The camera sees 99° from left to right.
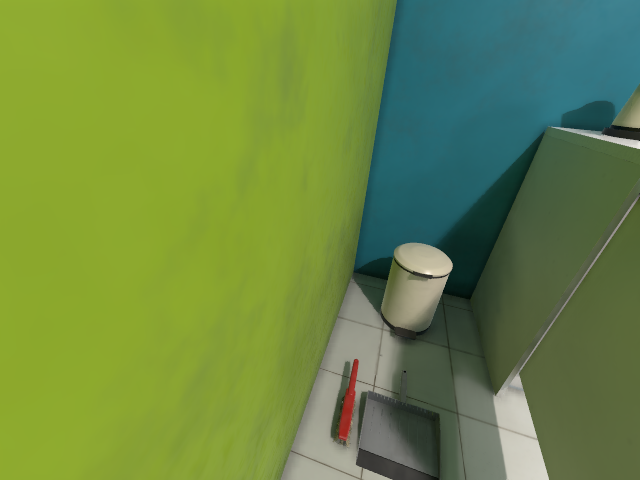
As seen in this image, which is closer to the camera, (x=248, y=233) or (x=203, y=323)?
(x=203, y=323)

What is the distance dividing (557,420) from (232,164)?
1010 millimetres

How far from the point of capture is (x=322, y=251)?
68.7 cm

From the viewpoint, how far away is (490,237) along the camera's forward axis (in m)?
1.35

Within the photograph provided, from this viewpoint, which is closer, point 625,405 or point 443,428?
point 625,405

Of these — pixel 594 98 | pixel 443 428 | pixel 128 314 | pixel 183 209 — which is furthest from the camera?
pixel 594 98

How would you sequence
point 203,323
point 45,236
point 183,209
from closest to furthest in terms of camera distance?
point 45,236 → point 183,209 → point 203,323

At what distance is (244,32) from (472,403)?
1.27 meters

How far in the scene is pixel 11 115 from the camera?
0.10 meters

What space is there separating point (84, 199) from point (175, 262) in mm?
77

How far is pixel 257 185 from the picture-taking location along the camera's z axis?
29.4 cm

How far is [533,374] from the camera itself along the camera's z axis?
0.88 meters

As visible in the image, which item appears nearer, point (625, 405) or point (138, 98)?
point (138, 98)

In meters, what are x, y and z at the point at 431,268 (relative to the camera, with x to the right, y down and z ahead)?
(0.453, 0.116, 1.107)

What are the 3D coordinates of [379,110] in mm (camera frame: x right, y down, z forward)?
(270, -589, 1238)

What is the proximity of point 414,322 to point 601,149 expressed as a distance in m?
0.86

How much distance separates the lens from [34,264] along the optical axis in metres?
0.12

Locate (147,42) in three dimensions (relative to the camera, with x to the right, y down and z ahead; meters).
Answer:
(-0.092, -0.106, 0.146)

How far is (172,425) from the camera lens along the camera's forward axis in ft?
0.78

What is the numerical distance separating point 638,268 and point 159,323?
0.90 metres

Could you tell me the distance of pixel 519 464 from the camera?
0.85 m

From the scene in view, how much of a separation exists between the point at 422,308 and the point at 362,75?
93.5 cm

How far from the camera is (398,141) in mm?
1273
